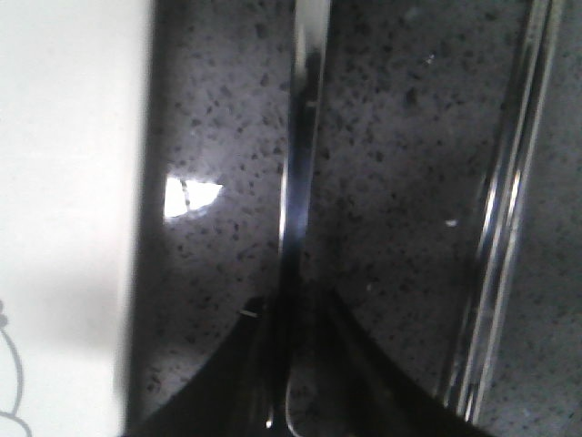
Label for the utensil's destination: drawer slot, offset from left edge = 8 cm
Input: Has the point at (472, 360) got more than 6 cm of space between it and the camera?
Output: yep
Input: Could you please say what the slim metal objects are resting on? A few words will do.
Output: A dark speckled surface
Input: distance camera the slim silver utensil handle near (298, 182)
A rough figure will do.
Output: roughly 12 cm
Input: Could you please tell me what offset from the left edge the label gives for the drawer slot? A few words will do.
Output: 8 cm
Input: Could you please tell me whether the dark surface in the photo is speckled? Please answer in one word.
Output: Yes
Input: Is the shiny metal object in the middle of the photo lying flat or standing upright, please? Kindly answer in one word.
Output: Flat
